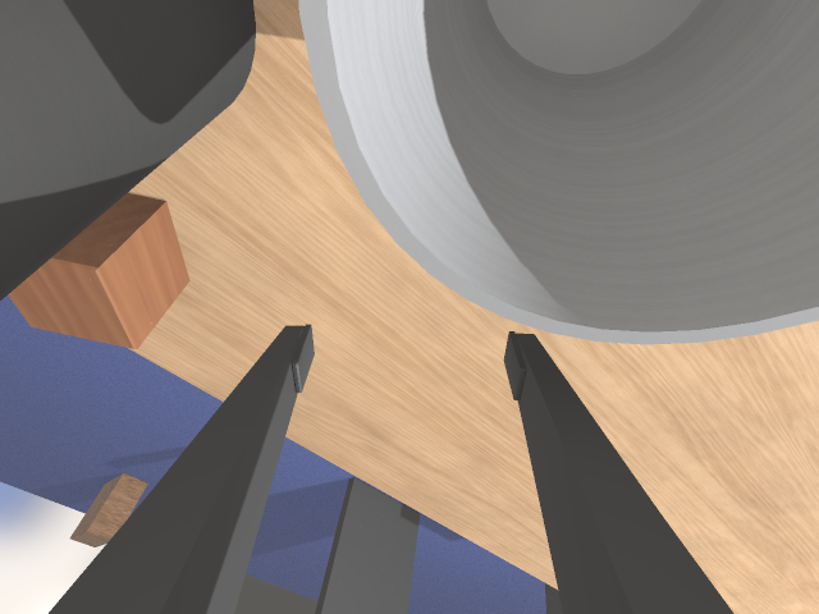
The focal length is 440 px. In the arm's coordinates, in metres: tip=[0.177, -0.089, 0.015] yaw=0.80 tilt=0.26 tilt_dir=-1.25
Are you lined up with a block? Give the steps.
Block: at (109, 276)
Where the gripper would land: (438, 195)
Error right in the image ≈ -0.108 m
Error up in the image ≈ -0.020 m
Image right, in the arm's axes = (cos(yaw), sin(yaw)) = (cos(0.80), sin(0.80)) = (0.697, 0.717)
Image up, in the arm's axes = (-sin(yaw), cos(yaw)) = (-0.717, 0.697)
Move = error right × image right + error up × image up = -0.108 × (0.697, 0.717) + (-0.020) × (-0.717, 0.697) = (-0.061, -0.091) m
New position = tip + move = (0.177, -0.089) + (-0.061, -0.091) = (0.116, -0.180) m
Length of the move = √((-0.061)² + (-0.091)²) = 0.110 m
Lined up (within 0.02 m)? 0.110 ≥ 0.02, so no
